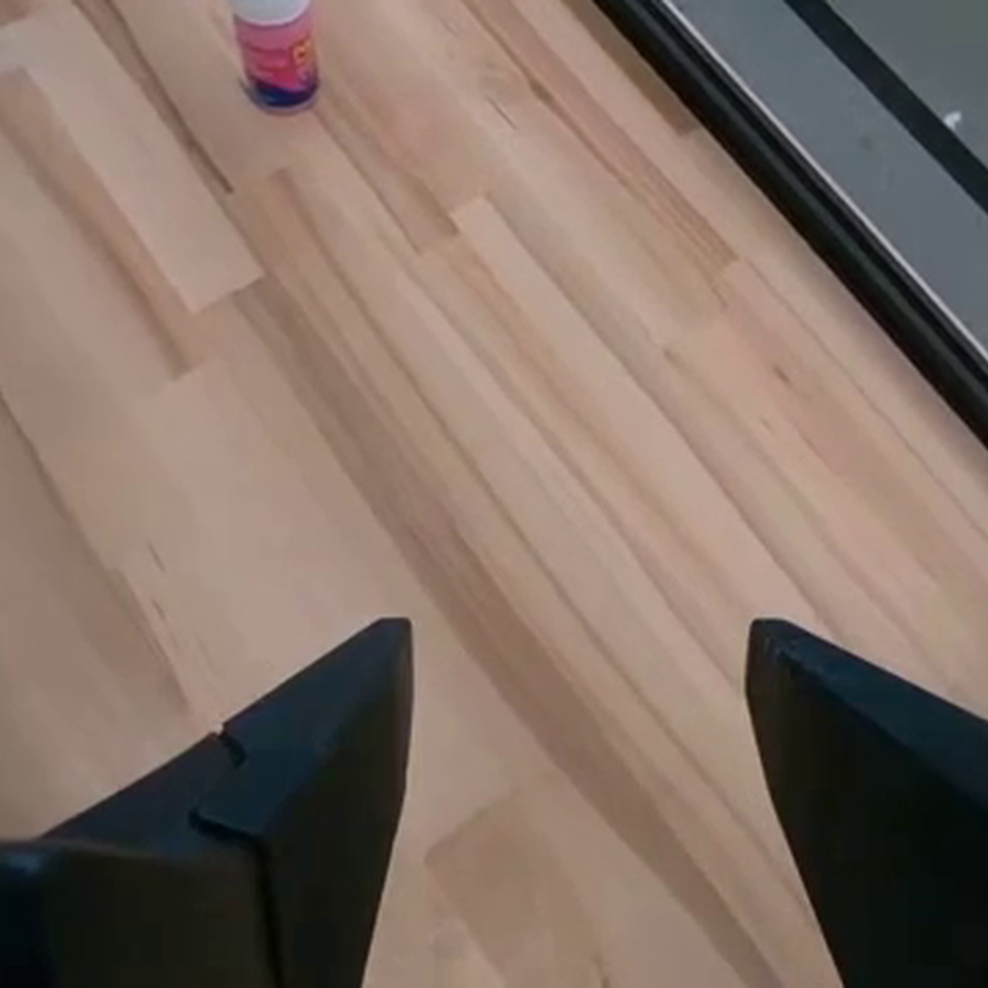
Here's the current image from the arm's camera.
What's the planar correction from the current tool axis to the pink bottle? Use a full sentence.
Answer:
For a straight-on approach to the pink bottle, shift the end effector 5.1 inches left and 4.3 inches up.
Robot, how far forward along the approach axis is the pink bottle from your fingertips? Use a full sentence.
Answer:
Depth-wise, along the approach, the pink bottle lies in front of the fingers by 15.3 inches.
